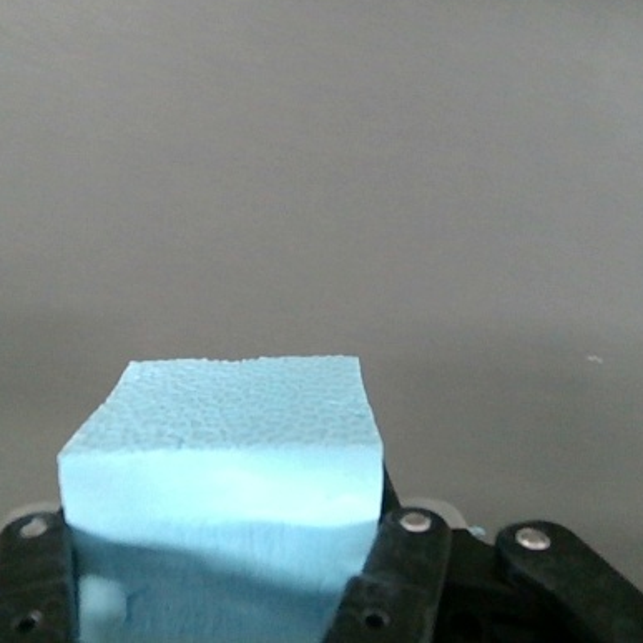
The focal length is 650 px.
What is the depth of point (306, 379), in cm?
14.3
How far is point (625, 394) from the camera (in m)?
0.439
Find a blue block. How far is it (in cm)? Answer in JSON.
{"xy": [221, 481], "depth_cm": 11.0}
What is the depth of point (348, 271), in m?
0.432
